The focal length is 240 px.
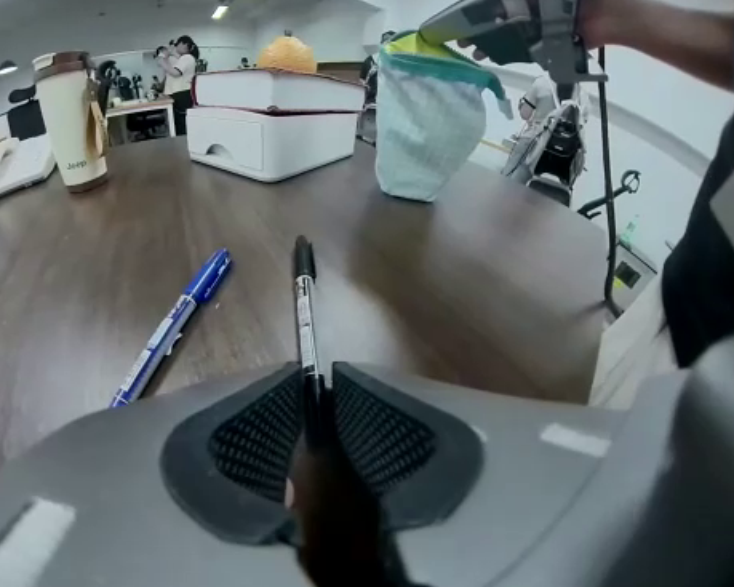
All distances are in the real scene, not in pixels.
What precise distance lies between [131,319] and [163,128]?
4.174 m

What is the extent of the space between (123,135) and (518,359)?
12.850 ft

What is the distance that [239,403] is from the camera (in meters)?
0.072

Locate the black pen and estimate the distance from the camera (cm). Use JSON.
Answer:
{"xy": [304, 309], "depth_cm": 13.4}

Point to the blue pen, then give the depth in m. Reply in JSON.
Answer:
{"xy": [170, 330], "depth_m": 0.101}

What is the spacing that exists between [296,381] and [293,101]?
0.301 meters

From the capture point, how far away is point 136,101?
124.6 cm

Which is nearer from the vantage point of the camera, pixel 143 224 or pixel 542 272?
pixel 143 224

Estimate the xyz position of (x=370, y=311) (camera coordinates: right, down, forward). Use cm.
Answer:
(0.2, 1.1, 15.5)

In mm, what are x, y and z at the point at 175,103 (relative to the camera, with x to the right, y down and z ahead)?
(-2009, -2001, 1550)

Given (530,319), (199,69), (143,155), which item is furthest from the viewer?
(199,69)

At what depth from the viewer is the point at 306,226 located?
0.690 ft

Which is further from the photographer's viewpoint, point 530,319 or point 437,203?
point 437,203

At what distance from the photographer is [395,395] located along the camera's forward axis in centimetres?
8.8

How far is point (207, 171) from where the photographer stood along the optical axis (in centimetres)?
26.4

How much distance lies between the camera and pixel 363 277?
17.7 cm

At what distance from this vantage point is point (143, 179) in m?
0.214

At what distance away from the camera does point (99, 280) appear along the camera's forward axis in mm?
107

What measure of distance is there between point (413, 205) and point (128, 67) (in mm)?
6150
